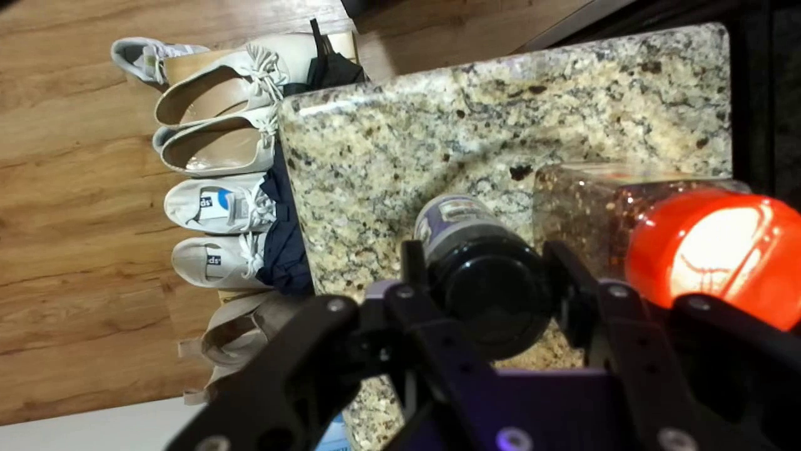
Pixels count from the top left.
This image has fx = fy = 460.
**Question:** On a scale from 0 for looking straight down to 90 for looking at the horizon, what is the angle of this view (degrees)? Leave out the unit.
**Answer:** 11

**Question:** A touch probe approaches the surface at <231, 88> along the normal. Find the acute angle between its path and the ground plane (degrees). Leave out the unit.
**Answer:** 70

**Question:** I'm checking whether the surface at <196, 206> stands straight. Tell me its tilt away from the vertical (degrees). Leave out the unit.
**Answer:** 83

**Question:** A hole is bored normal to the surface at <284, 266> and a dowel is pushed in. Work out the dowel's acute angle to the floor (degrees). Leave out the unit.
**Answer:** 69

